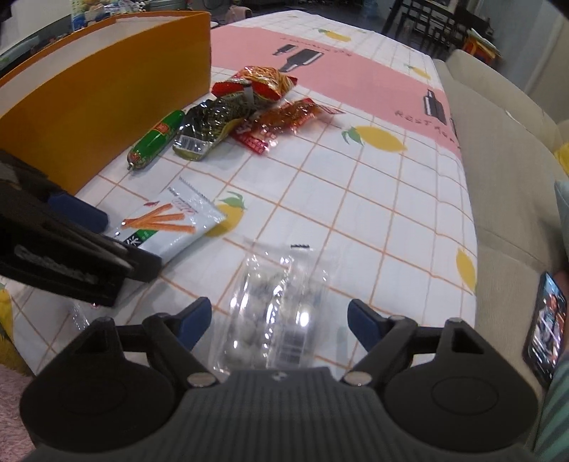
Say the depth of pixel 108,206.
1. 109 mm 2. 60 mm 3. 199 mm 4. 33 mm
Answer: 3
Is it pixel 96,259 or pixel 122,90 that's farther from the camera?
1. pixel 122,90 2. pixel 96,259
Answer: 1
which is nearer, pixel 157,154 or pixel 442,98
1. pixel 442,98 2. pixel 157,154
Answer: 2
Identify the one closer to the camera: pixel 351,129 or pixel 262,55.
1. pixel 262,55 2. pixel 351,129
Answer: 2
